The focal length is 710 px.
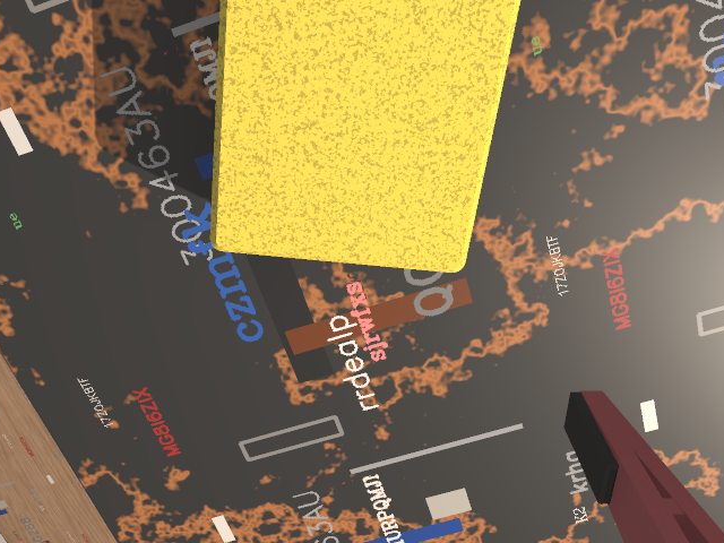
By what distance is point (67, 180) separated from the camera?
0.734 ft

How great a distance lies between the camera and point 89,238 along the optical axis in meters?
0.232

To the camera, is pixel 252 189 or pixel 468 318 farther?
pixel 468 318

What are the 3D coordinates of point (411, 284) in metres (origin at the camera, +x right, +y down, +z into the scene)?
(0.017, 0.005, 0.247)

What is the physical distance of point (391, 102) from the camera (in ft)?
0.609

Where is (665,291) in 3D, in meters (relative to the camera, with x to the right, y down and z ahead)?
(0.106, 0.007, 0.254)

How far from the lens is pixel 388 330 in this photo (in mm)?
254

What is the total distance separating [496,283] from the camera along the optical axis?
24.9cm

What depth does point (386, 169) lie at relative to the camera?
0.634 feet

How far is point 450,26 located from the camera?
179 millimetres

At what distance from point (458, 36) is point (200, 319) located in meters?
0.131

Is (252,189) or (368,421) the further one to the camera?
(368,421)

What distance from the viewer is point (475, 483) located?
28.6 centimetres

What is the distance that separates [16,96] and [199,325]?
9.5 cm

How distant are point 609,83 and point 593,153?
22 mm

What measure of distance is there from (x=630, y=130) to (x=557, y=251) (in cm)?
4.5
